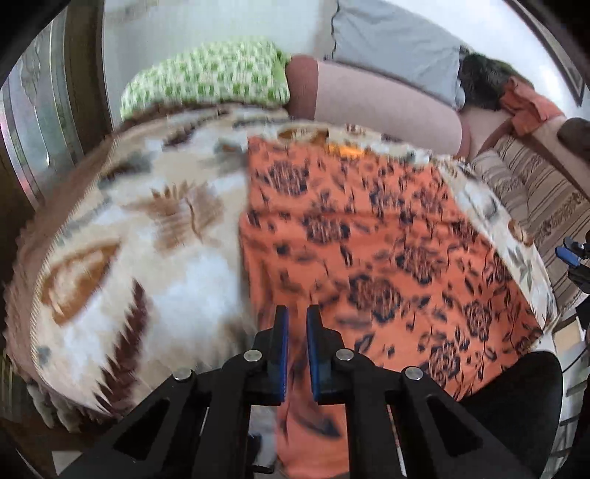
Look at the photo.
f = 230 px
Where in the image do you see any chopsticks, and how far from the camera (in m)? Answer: I'd need a view that shows the chopsticks, and this one doesn't.
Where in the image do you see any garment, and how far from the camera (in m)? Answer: 369,240, 0.31 metres
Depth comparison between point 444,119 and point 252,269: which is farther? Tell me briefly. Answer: Point 444,119, by depth.
